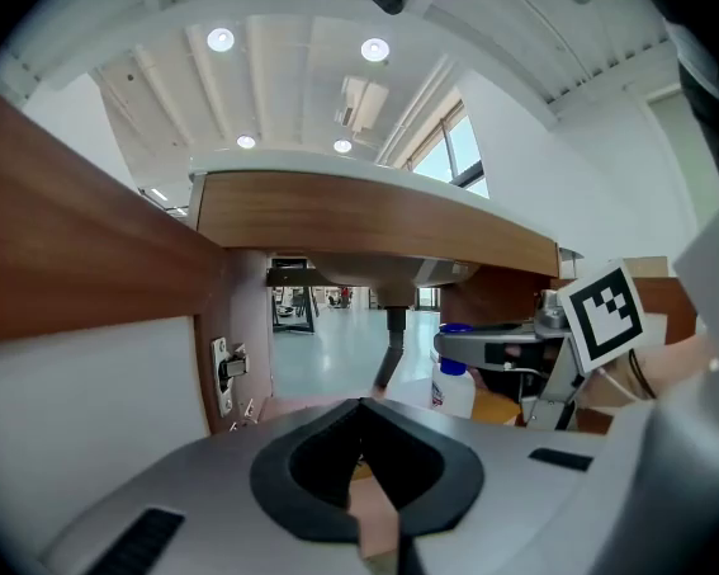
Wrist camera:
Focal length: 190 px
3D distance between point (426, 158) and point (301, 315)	489 centimetres
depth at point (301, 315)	346 centimetres
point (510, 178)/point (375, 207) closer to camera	point (375, 207)
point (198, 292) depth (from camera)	10 centimetres
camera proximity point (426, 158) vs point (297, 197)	point (297, 197)
